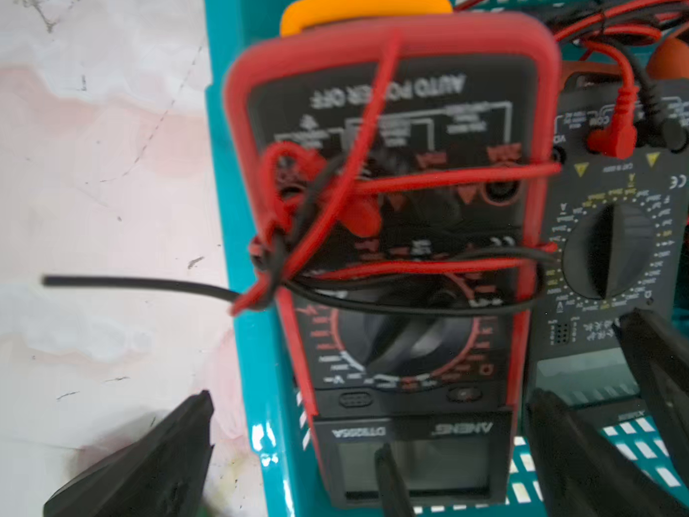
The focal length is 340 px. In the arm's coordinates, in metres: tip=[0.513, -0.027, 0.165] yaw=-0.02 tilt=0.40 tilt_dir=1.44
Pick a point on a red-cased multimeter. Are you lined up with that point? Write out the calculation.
Red-cased multimeter: at (426, 392)
Going straight down, the gripper lands at: (369, 370)
Error right in the picture: about 0.021 m
Error up in the picture: about -0.011 m
Picture right, in the arm's axes = (cos(yaw), sin(yaw)) = (cos(-0.02), sin(-0.02)) = (1.000, -0.020)
Picture up, in the arm's axes = (-sin(yaw), cos(yaw)) = (0.020, 1.000)
Move = error right * picture right + error up * picture up = 0.021 * (1.000, -0.020) + (-0.011) * (0.020, 1.000) = (0.021, -0.011) m
Goal = tip + move = (0.513, -0.027) + (0.021, -0.011) = (0.534, -0.038) m
Distance to move = sqrt(0.021^2 + (-0.011)^2) = 0.024 m
Lined up (within 0.02 m)? 0.024 >= 0.02, so no
